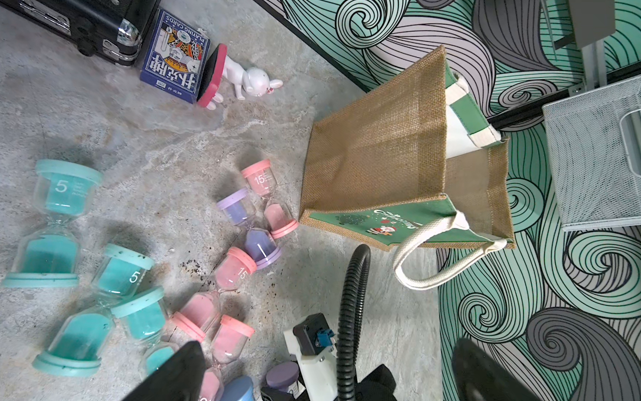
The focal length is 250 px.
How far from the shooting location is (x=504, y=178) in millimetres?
402

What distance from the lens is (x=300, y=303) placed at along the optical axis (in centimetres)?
39.5

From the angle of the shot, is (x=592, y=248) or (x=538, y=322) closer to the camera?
(x=592, y=248)

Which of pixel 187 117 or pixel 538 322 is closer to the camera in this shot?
pixel 187 117

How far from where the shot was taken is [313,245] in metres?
0.431

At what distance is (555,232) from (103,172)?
33.87 inches

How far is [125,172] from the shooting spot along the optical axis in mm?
281

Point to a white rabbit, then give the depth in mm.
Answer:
[253,81], 365 mm

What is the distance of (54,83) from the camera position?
0.256 m

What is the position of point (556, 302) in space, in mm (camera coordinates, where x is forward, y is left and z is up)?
(556, -546, -219)

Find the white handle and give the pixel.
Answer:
(422, 285)

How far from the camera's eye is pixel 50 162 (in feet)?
0.714

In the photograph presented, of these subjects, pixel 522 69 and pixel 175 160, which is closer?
pixel 175 160

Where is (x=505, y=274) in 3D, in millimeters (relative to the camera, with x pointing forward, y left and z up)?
(638, -487, -181)

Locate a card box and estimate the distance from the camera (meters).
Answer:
(175, 56), 0.316 meters

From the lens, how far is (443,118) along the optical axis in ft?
0.915

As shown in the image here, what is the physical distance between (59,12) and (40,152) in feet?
0.393

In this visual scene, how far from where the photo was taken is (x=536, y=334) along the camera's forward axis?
0.569 meters

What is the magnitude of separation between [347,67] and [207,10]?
32.3 cm

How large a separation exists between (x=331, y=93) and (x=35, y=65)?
417mm
